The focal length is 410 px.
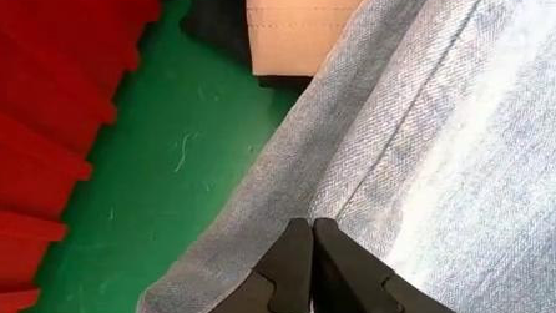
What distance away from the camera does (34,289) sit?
187 mm

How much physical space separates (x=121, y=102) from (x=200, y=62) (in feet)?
0.163

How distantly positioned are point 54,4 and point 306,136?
0.104 m

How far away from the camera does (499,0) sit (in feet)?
0.411

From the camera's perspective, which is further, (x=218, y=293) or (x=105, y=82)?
(x=105, y=82)

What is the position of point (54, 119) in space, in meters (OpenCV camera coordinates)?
(-0.095, -0.016, 0.167)

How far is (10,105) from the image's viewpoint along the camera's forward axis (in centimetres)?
14.0

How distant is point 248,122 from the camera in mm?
218

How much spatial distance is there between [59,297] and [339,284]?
0.586ft

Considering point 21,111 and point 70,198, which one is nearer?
point 21,111

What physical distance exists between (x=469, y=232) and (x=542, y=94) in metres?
0.054

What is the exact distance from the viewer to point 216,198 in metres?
0.207

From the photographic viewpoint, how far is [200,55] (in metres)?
0.231

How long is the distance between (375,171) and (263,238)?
43 millimetres

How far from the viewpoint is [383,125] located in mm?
118

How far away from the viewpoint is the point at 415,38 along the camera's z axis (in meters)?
0.122

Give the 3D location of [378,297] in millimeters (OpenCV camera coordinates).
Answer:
(16, 23, 64)

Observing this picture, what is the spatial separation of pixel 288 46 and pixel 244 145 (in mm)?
66

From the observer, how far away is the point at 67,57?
16.4 cm

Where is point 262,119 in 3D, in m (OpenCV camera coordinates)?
(-0.009, -0.020, 0.219)
